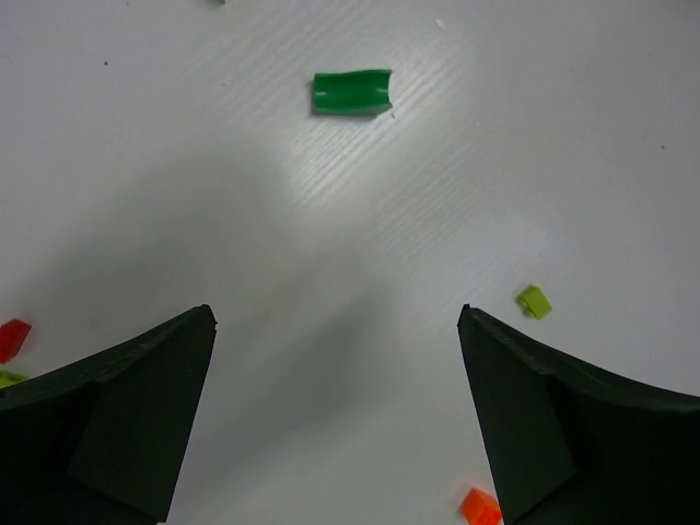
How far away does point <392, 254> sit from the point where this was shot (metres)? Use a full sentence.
The distance from the camera to point <392, 254> is 0.216 m.

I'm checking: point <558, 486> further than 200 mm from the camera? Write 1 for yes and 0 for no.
0

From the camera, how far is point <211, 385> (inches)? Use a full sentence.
Point <211, 385> is at a depth of 8.2 in.

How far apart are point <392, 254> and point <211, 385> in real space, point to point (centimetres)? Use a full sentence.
The 3D distance between point <392, 254> and point <211, 385> comes to 10.9 cm.

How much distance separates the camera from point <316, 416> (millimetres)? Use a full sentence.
The estimated depth of point <316, 416> from the camera is 221 mm.

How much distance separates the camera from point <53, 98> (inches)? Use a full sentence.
Looking through the camera, point <53, 98> is about 6.9 in away.

